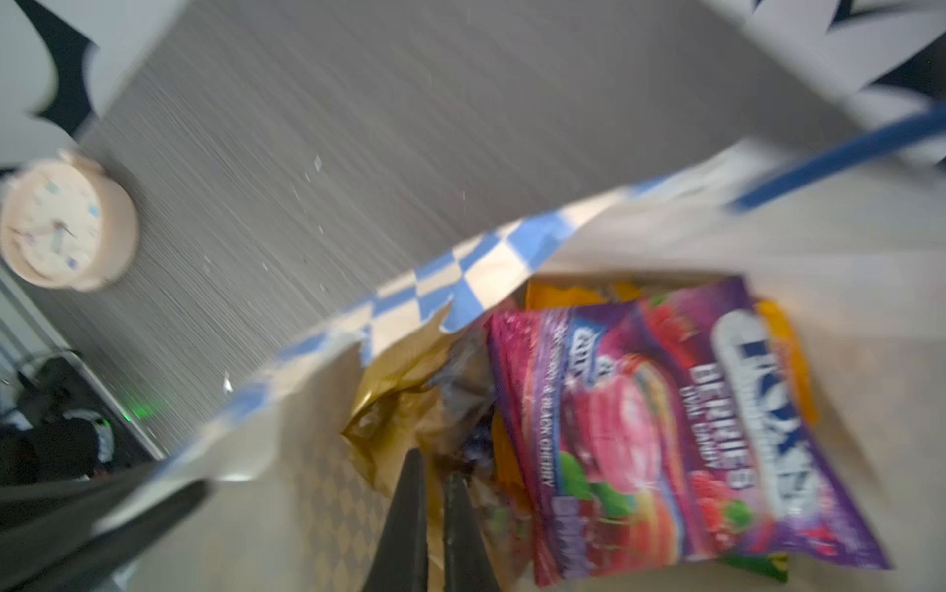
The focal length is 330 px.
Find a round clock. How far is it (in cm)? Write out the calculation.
Pixel: (62, 220)
Edge pixels: (70, 151), (70, 289)
Apparent span = 289 - 151 = 138 px
True span: about 13.8 cm
Distance = focal length * true span / apparent span = 330 * 13.8 / 138 = 33.0 cm
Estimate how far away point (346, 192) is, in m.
0.354
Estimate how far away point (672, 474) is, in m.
0.160
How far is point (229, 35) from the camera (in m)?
0.373
